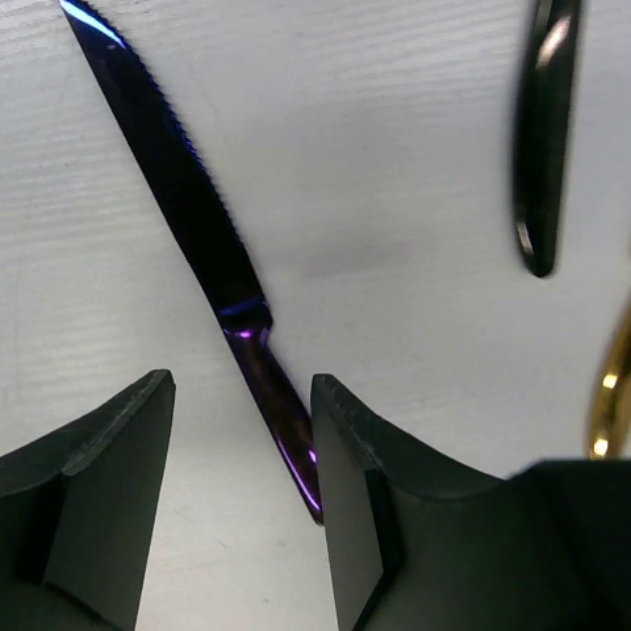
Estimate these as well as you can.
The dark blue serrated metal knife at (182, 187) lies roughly 2.5 inches from the fingertips.
